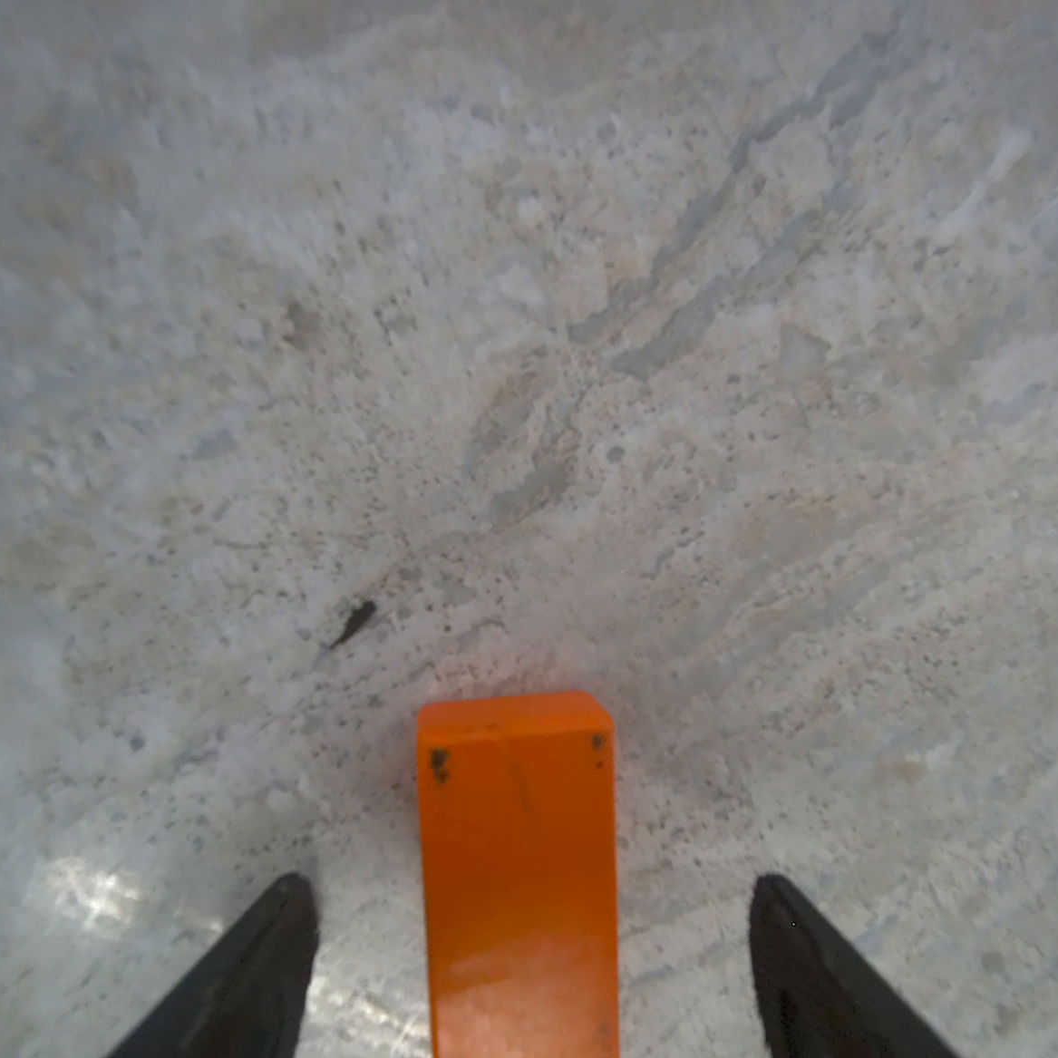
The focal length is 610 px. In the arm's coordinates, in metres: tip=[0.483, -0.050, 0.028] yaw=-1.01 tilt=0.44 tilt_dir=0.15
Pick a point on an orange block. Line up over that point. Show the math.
Orange block: pixel (518, 887)
Where the gripper would land: (536, 897)
Gap right in the image ≈ -0.005 m
Gap up in the image ≈ 0.005 m
Image right, in the arm's axes = (cos(yaw), sin(yaw)) = (cos(-1.01), sin(-1.01)) = (0.532, -0.847)
Image up, in the arm's axes = (-sin(yaw), cos(yaw)) = (0.847, 0.532)
Move = gap right × image right + gap up × image up = -0.005 × (0.532, -0.847) + 0.005 × (0.847, 0.532) = (0.002, 0.007) m
Goal = tip + move = (0.483, -0.050) + (0.002, 0.007) = (0.485, -0.043) m
Length of the move = √(0.002² + 0.007²) = 0.007 m
Lined up before moving (within 0.02 m)? 0.007 < 0.02, so yes
